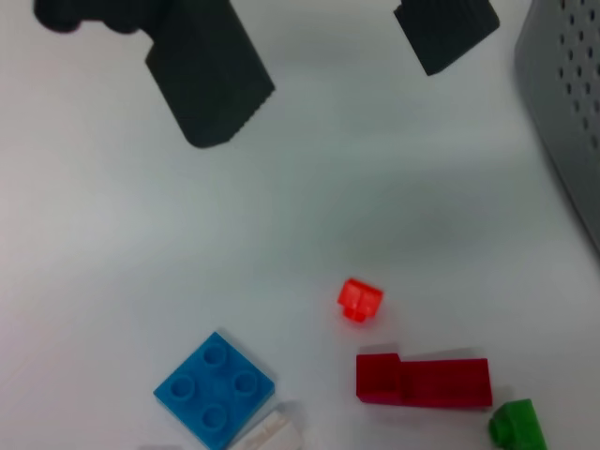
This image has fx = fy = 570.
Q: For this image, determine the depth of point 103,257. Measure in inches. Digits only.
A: 9.5
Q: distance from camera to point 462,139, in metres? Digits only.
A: 0.284
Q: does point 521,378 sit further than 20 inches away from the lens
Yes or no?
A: No
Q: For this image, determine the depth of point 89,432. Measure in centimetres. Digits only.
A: 20.6
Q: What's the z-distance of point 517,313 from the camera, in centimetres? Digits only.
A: 23.6
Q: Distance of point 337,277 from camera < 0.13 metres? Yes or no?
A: No
